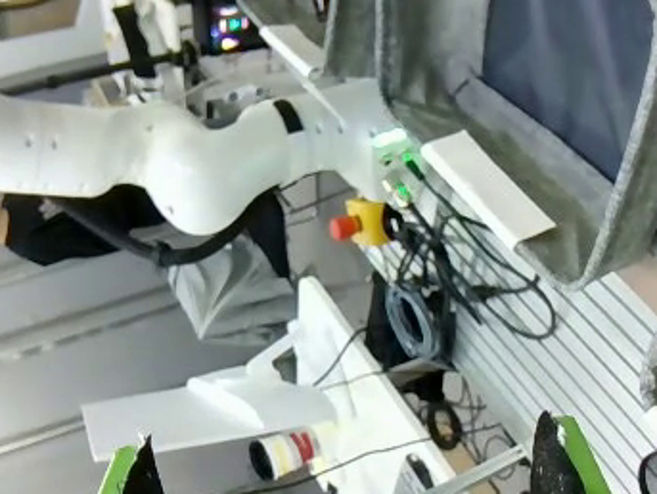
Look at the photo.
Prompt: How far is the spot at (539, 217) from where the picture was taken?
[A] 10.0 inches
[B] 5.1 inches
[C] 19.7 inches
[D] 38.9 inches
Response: [C] 19.7 inches

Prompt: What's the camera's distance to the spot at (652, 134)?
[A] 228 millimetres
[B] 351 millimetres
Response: [B] 351 millimetres

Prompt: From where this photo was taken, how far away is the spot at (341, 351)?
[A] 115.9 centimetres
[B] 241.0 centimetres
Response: [A] 115.9 centimetres

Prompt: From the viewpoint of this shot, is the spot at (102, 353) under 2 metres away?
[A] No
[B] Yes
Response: [A] No

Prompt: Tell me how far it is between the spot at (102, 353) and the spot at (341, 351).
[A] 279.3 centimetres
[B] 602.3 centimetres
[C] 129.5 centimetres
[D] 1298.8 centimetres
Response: [A] 279.3 centimetres

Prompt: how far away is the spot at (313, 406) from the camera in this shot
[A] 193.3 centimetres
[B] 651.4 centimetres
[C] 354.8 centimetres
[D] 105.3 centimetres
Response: [D] 105.3 centimetres

